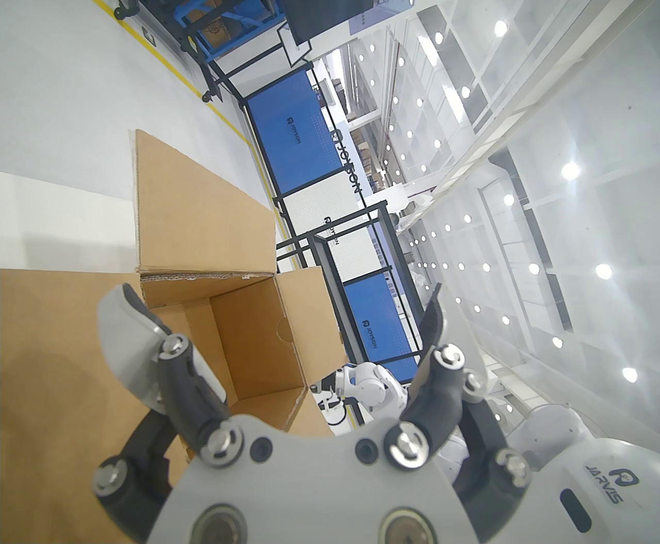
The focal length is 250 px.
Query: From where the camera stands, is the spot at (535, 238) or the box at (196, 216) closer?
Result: box at (196, 216)
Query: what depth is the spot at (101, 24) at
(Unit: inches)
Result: 48.7
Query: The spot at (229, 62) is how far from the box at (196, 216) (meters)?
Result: 3.531
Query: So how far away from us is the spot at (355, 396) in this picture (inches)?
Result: 25.1
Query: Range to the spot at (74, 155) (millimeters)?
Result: 921
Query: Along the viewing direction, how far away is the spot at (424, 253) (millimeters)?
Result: 6038
